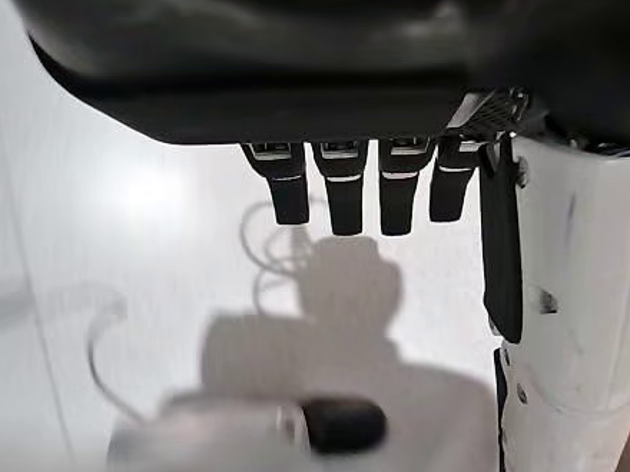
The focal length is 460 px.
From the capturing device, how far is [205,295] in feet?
1.92

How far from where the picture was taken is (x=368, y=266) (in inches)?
22.84

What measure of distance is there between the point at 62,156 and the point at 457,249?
1.659 feet

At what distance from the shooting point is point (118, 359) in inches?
22.75

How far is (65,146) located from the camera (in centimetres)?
62.0

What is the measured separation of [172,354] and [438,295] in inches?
13.10

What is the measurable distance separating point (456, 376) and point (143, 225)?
1.409 ft

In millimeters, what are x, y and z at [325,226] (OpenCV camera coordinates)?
(15, -12, 587)

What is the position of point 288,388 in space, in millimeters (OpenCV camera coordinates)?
(-31, 183, 555)

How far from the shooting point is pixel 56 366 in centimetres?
58.2

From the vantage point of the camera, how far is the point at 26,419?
0.57m

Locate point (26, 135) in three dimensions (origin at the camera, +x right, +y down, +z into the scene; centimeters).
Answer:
(-34.9, -12.2, 62.2)

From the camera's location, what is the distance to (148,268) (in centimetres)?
59.8

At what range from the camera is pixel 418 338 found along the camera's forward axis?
1.826 feet

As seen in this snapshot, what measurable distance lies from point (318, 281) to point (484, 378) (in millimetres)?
238

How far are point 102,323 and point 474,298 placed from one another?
455mm

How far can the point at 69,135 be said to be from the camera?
0.62m

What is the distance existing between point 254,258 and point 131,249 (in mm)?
150
